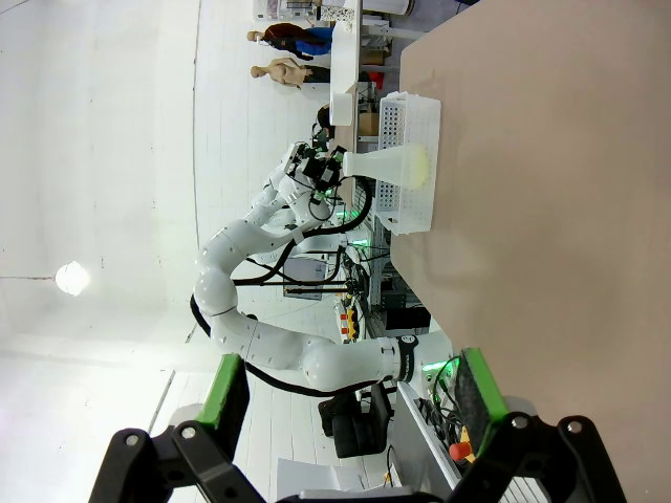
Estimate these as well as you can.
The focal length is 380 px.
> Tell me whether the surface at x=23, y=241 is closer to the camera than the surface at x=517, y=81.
nope
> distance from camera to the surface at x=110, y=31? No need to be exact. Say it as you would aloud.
eleven feet
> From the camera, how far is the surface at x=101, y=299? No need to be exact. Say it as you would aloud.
fourteen feet
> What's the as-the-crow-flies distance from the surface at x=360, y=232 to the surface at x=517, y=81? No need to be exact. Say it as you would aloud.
six feet
